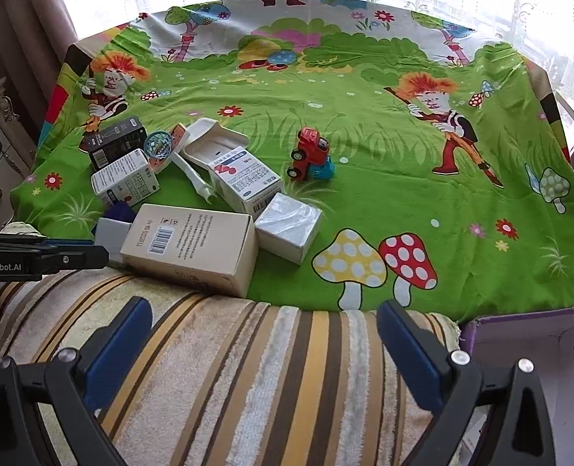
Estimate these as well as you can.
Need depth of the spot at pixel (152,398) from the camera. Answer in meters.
It's 0.098 m away.

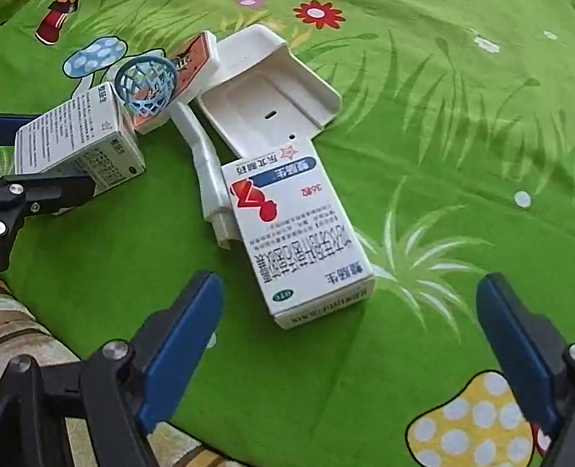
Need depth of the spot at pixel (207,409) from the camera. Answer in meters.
It's 0.156 m away.

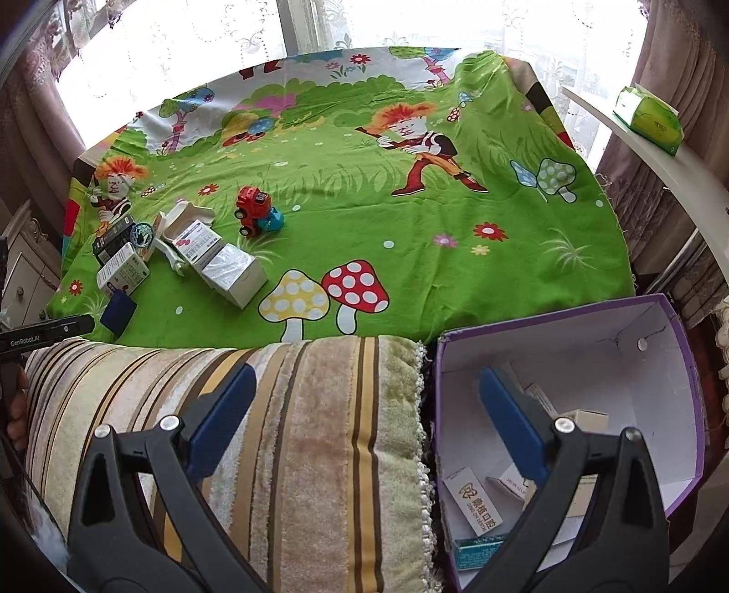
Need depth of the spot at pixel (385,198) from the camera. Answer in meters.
It's 0.306 m away.

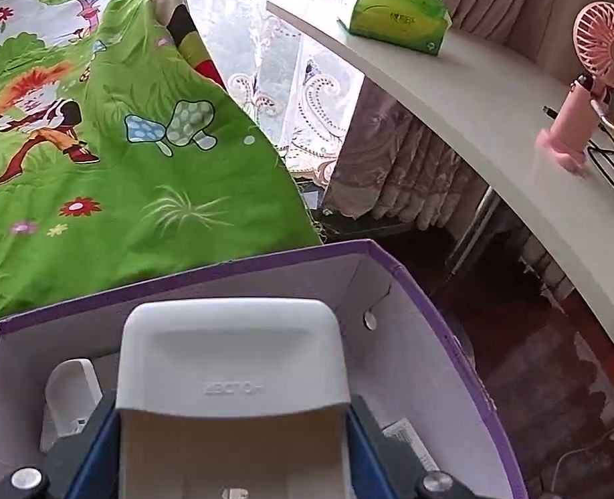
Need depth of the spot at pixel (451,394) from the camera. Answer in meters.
It's 0.280 m away.

